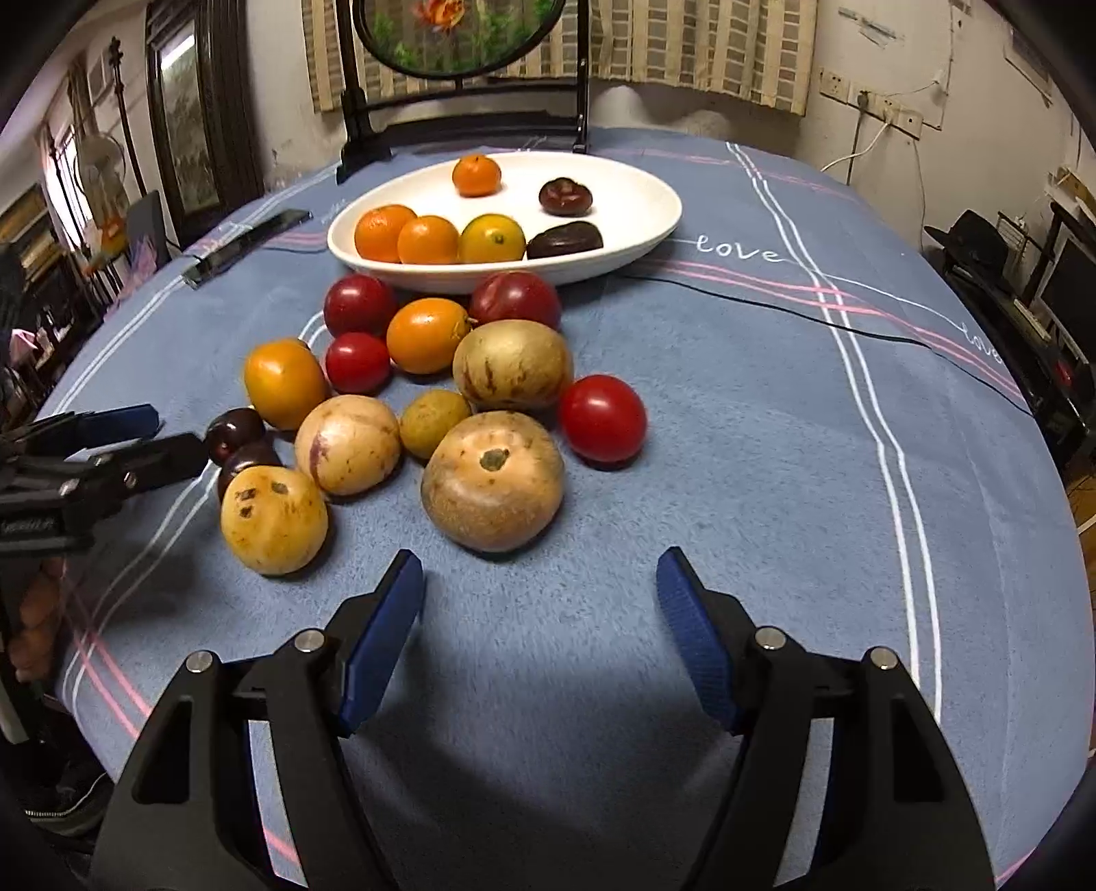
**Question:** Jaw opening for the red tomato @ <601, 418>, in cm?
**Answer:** Roughly 3.3 centimeters.

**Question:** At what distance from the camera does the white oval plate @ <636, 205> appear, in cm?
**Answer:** Roughly 28.2 centimeters.

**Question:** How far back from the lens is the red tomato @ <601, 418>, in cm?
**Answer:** Roughly 14.0 centimeters.

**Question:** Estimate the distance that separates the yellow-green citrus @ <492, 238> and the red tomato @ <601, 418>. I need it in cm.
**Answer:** Roughly 12.4 centimeters.

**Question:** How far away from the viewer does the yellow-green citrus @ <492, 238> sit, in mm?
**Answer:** Roughly 200 millimeters.

